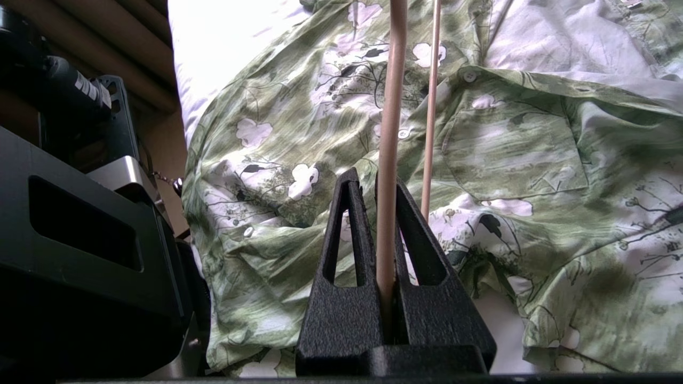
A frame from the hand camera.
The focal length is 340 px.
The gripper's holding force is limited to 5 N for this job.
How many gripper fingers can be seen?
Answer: Two
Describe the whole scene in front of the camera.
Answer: A black two-fingered gripper points toward a rumpled green and white fabric with a floral print, spread out on a white surface. A thin tan rod rises from between the fingers, and another thin tan rod or strip is next to it. Dark equipment fills the left side of the view.
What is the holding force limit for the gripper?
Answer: 5 N
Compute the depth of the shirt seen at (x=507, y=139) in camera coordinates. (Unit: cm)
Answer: roughly 33.5 cm
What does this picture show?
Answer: It shows a black gripper with a tan rod between its fingers, over a wrinkled green floral garment or cloth.
